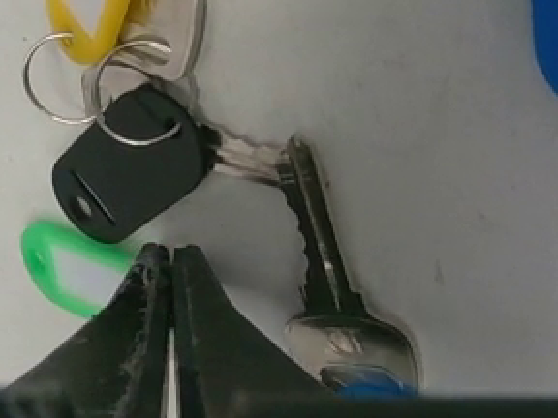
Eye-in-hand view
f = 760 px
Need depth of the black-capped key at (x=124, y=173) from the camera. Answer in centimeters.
14.4 centimeters
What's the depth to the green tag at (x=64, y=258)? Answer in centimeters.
17.0 centimeters
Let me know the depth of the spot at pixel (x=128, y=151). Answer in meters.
0.141 meters
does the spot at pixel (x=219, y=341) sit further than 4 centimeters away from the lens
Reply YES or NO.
YES
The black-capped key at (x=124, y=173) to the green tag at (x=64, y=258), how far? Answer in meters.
0.037 meters
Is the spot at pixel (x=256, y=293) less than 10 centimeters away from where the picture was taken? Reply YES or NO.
NO
